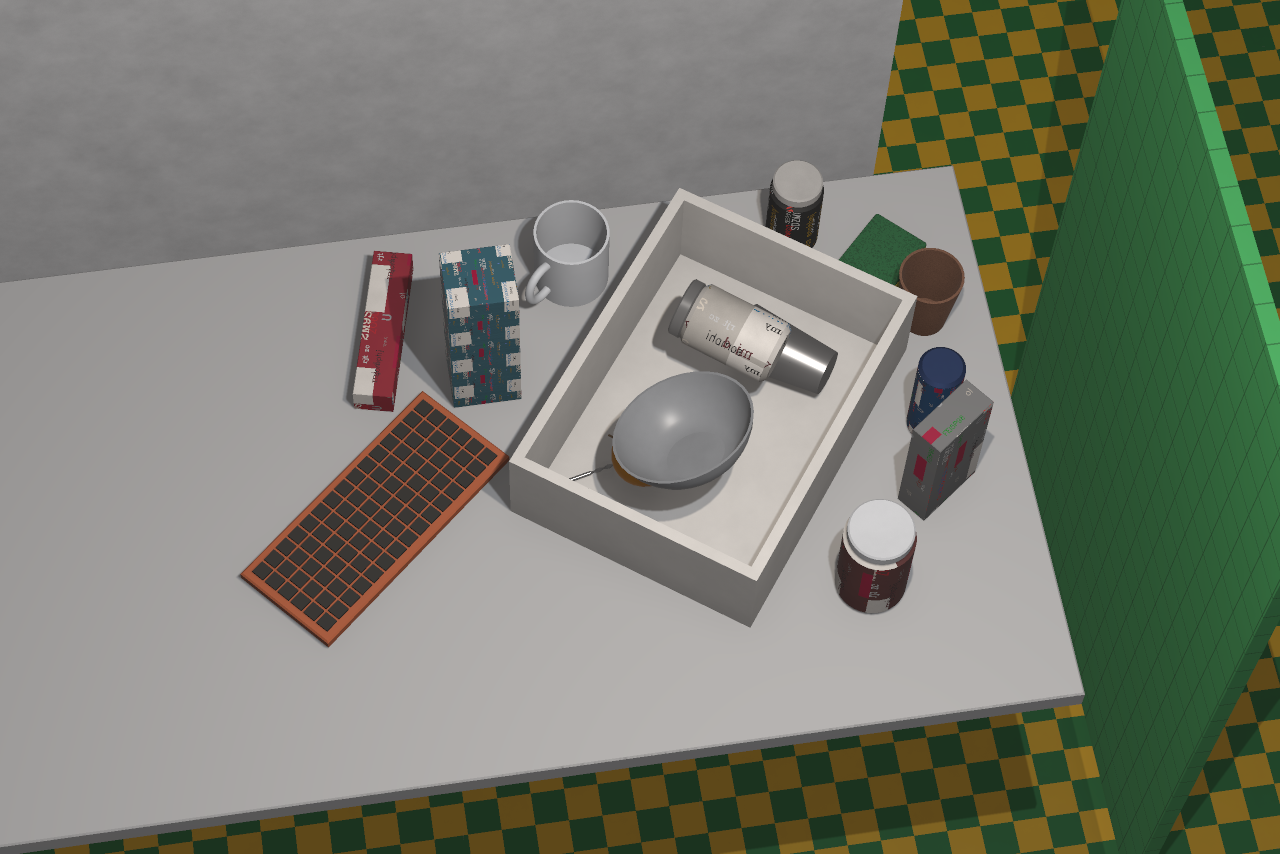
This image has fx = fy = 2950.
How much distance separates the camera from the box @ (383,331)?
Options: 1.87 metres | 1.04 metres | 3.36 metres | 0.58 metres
3.36 metres
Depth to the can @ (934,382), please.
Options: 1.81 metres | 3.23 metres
3.23 metres
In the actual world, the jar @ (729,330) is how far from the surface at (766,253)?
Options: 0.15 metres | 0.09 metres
0.15 metres
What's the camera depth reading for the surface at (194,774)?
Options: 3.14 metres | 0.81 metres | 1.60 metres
3.14 metres
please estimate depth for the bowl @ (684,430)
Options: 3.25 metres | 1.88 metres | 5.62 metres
3.25 metres
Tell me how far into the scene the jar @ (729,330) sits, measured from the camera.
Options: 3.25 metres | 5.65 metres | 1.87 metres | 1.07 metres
3.25 metres
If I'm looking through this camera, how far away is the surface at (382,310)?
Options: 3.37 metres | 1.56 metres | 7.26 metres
3.37 metres
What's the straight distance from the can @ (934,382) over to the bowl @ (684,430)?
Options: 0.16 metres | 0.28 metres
0.28 metres
